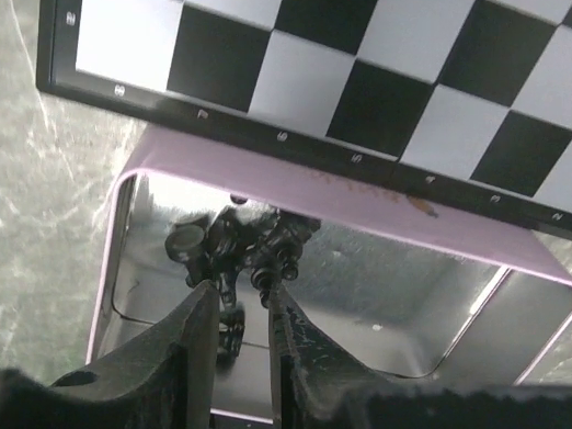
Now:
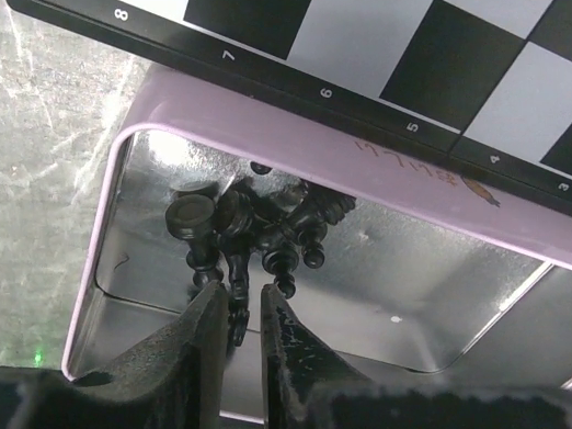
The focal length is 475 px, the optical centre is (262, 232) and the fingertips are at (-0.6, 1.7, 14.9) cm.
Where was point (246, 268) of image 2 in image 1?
[234, 283]
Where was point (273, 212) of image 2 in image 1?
[254, 236]
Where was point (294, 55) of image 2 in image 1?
[253, 110]
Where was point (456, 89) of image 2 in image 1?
[386, 126]
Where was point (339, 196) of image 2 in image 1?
[304, 219]
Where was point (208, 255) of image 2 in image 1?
[204, 276]
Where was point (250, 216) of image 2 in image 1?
[234, 240]
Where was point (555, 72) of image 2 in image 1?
[464, 107]
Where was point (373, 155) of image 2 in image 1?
[326, 183]
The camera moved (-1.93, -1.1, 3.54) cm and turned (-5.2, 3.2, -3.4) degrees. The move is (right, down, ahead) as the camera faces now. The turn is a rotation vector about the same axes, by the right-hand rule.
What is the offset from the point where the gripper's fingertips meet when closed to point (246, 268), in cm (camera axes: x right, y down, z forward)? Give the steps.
In image 1: (234, 283)
Lens distortion: small
Corrected for the turn = (234, 283) rotated by (5.2, -3.2, 3.4) degrees = (206, 237)
Disparity in x = 206 - 246 = -40 px
Pixels from centre = 206 - 262 = -56 px
Depth = (focal length * move right - pixels from centre * move ahead) / disparity = (475 * (-1.93) - (-56) * 3.54) / (-40) = (-916.75 - (-198.24)) / (-40) = -718.51 / (-40) = 18.0 cm
Right of the camera = (x - centre x) * depth / focal length = (246 - 262) * 18.0 / 475 = -0.6 cm
Down from the camera = (y - centre y) * depth / focal length = (268 - 232) * 18.0 / 475 = 1.4 cm
From the fingertips = (right, down, depth) - fingertips = (-0.6, 1.4, 18.0) - (-0.6, 1.7, 14.9) = (0.0, -0.3, 3.1) cm
Between the fingers? no
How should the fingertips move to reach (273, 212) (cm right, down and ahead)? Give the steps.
In image 1: (254, 236)
Lens distortion: small
Corrected for the turn = (254, 236) rotated by (5.2, -3.2, 3.4) degrees = (228, 191)
Disparity in x = 228 - 273 = -45 px
Pixels from centre = 228 - 262 = -34 px
Depth = (focal length * move right - pixels from centre * move ahead) / disparity = (475 * (-1.93) - (-34) * 3.54) / (-45) = (-916.75 - (-120.36)) / (-45) = -796.39 / (-45) = 17.7 cm
Right of the camera = (x - centre x) * depth / focal length = (273 - 262) * 17.7 / 475 = 0.4 cm
Down from the camera = (y - centre y) * depth / focal length = (212 - 232) * 17.7 / 475 = -0.7 cm
From the fingertips = (right, down, depth) - fingertips = (0.4, -0.7, 17.7) - (-0.6, 1.7, 14.9) = (1.0, -2.4, 2.8) cm
Between the fingers? no
